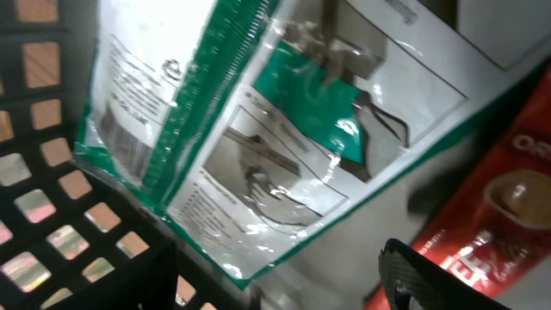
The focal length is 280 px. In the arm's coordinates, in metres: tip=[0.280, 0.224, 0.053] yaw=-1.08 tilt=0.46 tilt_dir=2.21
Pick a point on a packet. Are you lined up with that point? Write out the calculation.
Packet: at (485, 239)
Where the gripper would land: (303, 207)
Offset right in the image ≈ 0.059 m
Offset up in the image ≈ 0.014 m, after correcting for the viewing angle (in raw pixels, the point is below the landing spot)
Image right, in the arm's axes = (cos(yaw), sin(yaw)) = (cos(-1.08), sin(-1.08)) = (0.471, -0.882)
Image up, in the arm's axes = (-sin(yaw), cos(yaw)) = (0.882, 0.471)
Move = offset right · image right + offset up · image up = 0.059 · (0.471, -0.882) + 0.014 · (0.882, 0.471) = (0.040, -0.045) m
Goal = tip + move = (0.280, 0.224) + (0.040, -0.045) = (0.320, 0.179) m
Length of the move = √(0.040² + (-0.045)²) = 0.060 m
Lined up (within 0.02 m)? 0.060 ≥ 0.02, so no
